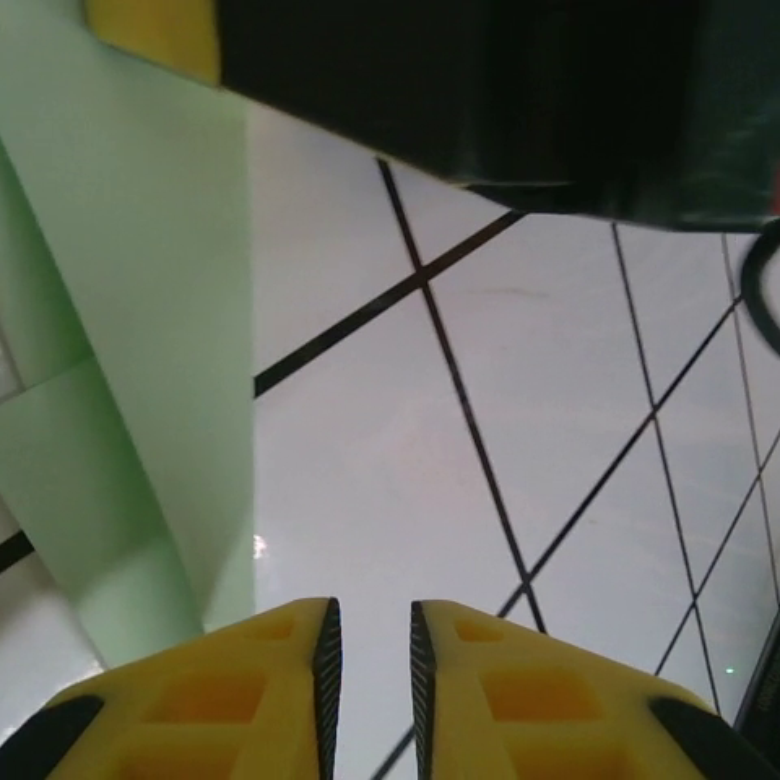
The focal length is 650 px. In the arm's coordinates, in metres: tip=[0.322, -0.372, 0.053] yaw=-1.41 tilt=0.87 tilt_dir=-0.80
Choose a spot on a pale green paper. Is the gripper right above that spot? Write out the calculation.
Pale green paper: at (127, 153)
Where the gripper would land: (223, 569)
Error right in the picture ≈ -0.020 m
Error up in the picture ≈ 0.074 m
Picture right, in the arm's axes = (cos(yaw), sin(yaw)) = (cos(-1.41), sin(-1.41)) = (0.160, -0.987)
Picture up, in the arm's axes = (-sin(yaw), cos(yaw)) = (0.987, 0.160)
Move = error right × picture right + error up × picture up = -0.020 × (0.160, -0.987) + 0.074 × (0.987, 0.160) = (0.070, 0.032) m
Goal = tip + move = (0.322, -0.372) + (0.070, 0.032) = (0.392, -0.340) m
Length of the move = √(0.070² + 0.032²) = 0.077 m
Lined up (within 0.02 m)? 0.077 ≥ 0.02, so no
